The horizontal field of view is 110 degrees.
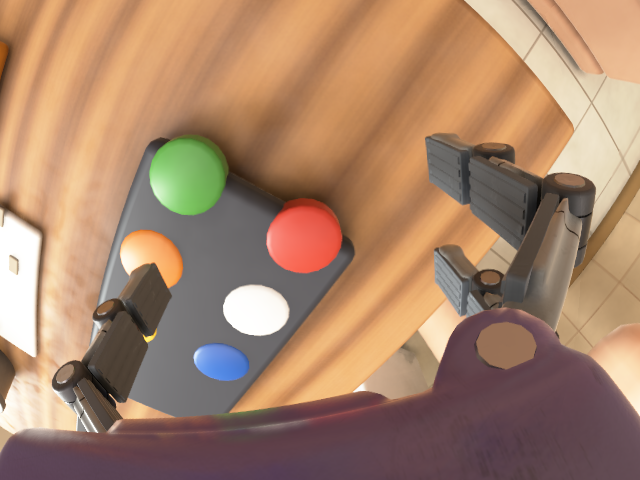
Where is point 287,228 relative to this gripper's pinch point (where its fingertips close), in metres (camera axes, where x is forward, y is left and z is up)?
(0.037, 0.006, 0.010)

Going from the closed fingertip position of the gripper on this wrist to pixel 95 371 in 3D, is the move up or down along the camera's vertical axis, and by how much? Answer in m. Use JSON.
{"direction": "down", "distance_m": 0.039}

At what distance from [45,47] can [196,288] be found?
7.61 inches

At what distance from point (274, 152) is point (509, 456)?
18.7cm

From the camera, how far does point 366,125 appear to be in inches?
7.34

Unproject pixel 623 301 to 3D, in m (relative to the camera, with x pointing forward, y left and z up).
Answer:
(1.016, -1.333, -0.270)

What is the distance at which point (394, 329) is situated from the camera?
264mm

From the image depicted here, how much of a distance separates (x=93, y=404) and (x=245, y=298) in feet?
0.439

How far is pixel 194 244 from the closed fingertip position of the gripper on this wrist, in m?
0.072

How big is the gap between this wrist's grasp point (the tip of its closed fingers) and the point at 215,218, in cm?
5.8

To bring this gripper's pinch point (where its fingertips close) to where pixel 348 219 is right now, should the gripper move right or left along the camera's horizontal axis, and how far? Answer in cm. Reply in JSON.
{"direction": "right", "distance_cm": 3.0}

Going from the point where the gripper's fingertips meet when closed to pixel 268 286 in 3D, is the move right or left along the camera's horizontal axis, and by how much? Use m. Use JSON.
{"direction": "left", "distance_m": 0.020}

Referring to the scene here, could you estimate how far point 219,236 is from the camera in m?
0.184

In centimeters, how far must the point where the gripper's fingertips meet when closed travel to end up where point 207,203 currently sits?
6.0

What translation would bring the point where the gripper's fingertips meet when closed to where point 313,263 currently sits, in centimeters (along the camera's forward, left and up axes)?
(4.9, -0.8, -1.0)

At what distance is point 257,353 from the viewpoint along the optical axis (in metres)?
0.229

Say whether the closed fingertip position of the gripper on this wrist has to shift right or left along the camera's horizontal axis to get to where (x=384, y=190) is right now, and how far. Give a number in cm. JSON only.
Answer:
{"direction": "right", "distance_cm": 5.3}

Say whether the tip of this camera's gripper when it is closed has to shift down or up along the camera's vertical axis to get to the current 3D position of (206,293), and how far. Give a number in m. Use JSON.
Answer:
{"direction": "down", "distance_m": 0.030}

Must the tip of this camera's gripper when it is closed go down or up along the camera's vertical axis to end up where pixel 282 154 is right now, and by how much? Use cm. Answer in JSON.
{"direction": "up", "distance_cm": 5.4}

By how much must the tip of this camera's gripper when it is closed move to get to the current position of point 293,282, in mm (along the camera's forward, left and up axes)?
(56, 4, -22)
